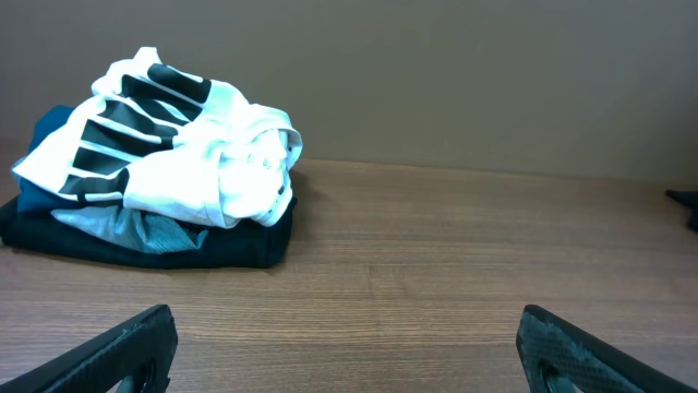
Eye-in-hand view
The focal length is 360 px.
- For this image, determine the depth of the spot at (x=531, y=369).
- 89 millimeters.
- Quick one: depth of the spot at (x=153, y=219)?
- 324 millimeters.
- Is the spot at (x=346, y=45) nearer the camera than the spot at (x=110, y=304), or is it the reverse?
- The spot at (x=110, y=304).
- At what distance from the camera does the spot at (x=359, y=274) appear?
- 375 millimeters.
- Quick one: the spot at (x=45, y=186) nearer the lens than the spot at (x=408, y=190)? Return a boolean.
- True
